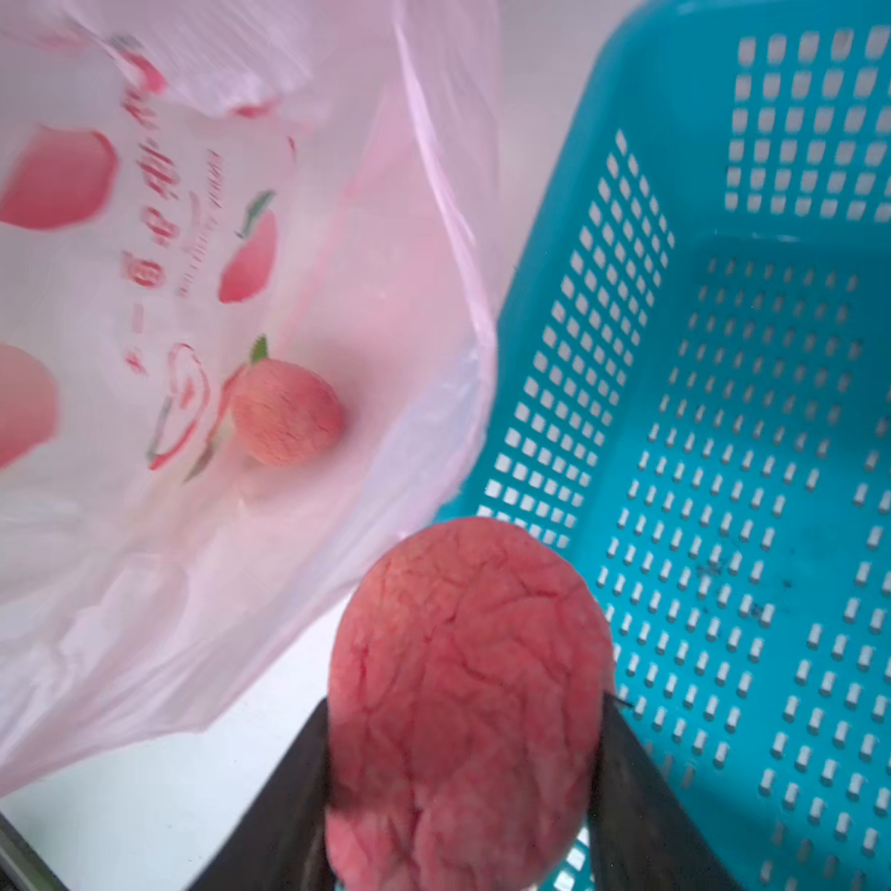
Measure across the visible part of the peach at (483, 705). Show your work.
True size ≈ 4.2 cm
Edge pixels: (329, 703), (601, 707)
Size in pixels = √((601 − 329)² + (707 − 703)²) = 272 px
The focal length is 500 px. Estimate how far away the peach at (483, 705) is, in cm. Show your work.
Depth = focal length × true size ÷ size in pixels = 500 × 4.2 ÷ 272 = 7.7 cm
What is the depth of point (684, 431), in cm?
25.7
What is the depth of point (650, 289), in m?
0.260
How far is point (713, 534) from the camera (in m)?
0.241
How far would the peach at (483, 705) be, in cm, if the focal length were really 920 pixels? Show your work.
Depth = focal length × true size ÷ size in pixels = 920 × 4.2 ÷ 272 = 14.2 cm
